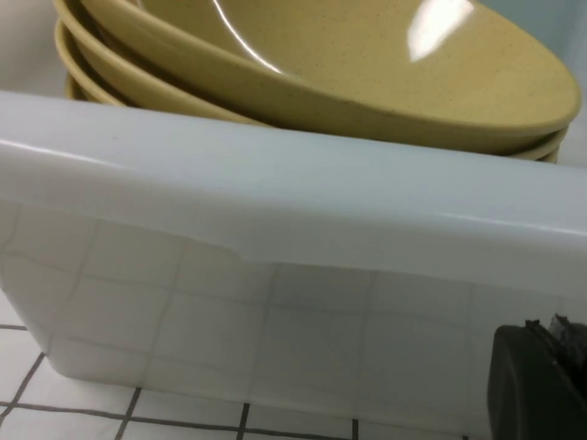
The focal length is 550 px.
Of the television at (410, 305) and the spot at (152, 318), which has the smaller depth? Not visible.
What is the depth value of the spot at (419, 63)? 11.8 inches.
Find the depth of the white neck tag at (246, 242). Not visible.
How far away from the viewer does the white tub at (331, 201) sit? 4.4 inches.
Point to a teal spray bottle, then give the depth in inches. Teal spray bottle not visible.
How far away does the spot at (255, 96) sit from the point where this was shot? 6.0 inches.
